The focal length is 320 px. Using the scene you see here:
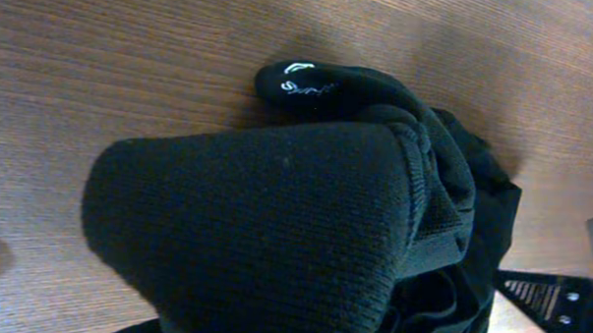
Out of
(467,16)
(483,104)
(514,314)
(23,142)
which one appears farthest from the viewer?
(514,314)

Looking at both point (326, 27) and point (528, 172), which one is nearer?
point (326, 27)

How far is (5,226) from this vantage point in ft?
0.572

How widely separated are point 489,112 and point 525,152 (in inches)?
3.29

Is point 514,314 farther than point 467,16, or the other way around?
point 514,314

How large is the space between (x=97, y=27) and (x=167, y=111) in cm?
5.6

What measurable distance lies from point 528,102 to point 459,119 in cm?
10.0

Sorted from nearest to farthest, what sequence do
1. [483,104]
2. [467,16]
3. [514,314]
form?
[467,16] → [483,104] → [514,314]

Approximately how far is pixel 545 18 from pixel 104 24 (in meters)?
0.380

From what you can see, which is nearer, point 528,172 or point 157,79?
point 157,79

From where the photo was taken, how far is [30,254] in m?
0.183

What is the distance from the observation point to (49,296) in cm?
19.1

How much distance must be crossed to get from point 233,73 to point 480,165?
243 mm

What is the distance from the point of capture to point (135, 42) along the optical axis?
0.583ft

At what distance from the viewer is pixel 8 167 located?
169mm

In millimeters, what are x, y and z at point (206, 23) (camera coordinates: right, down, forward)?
(-54, -86, 190)

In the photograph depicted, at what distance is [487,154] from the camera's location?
30.5 centimetres

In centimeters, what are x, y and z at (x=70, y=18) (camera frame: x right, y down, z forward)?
(-11.8, -7.7, 16.4)

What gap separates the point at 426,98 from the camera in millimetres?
271

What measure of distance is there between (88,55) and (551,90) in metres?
0.423

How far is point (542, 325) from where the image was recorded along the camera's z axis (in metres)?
0.287

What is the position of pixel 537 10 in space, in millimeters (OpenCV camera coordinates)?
(231, -150, 301)

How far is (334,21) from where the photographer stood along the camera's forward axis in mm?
222
